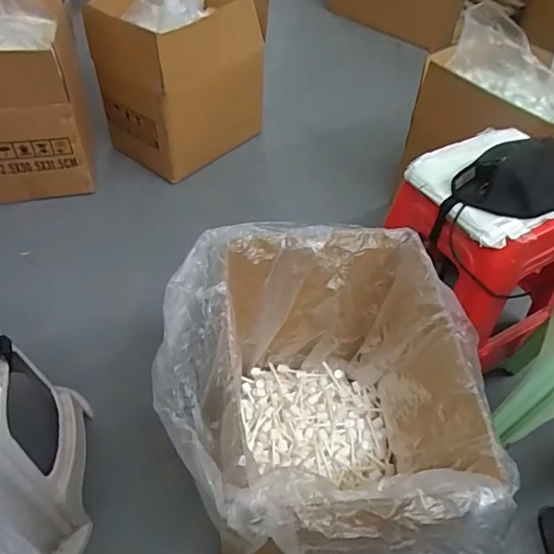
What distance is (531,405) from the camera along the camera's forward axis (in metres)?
0.883

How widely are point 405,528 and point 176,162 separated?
1.315m

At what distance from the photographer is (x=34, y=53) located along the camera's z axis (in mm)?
1245

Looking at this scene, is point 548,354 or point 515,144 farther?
point 515,144

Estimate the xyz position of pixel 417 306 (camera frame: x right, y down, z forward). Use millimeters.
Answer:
(219, 46, 797)

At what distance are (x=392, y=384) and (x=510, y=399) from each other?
9.15 inches

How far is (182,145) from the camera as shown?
1.572 meters

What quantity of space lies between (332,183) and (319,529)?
1.403 m

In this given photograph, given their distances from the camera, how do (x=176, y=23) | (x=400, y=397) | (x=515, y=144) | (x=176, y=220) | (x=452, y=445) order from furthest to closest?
(x=176, y=220) > (x=176, y=23) > (x=515, y=144) > (x=400, y=397) > (x=452, y=445)

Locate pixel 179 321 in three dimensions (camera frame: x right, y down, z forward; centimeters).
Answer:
(-14.5, 6.6, 76.8)

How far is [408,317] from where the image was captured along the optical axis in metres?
0.815

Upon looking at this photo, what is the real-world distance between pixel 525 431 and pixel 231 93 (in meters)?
1.193

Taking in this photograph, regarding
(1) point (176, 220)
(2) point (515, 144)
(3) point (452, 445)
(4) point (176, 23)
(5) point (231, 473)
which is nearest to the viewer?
(5) point (231, 473)

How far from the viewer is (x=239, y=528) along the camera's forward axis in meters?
0.533

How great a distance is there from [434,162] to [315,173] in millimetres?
847

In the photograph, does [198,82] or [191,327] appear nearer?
[191,327]

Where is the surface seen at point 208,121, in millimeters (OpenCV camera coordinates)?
(-207, -469, 1559)

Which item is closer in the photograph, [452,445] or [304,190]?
[452,445]

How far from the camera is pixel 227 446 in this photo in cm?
61.5

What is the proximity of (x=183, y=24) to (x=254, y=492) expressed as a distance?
4.251ft

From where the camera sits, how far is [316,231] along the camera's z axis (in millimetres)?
855

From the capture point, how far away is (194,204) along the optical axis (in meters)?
1.796

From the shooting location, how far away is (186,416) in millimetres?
669
